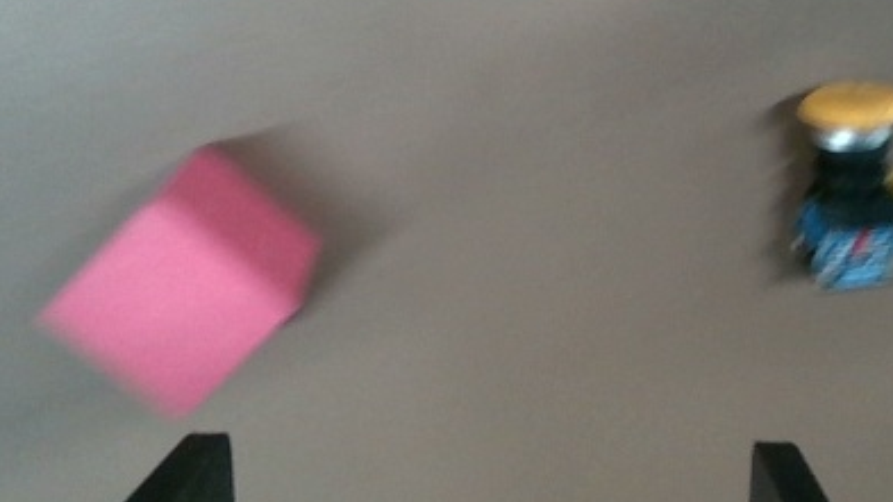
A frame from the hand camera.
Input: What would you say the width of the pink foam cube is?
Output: approx. 8.2 centimeters
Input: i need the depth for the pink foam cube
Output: approx. 29.4 centimeters
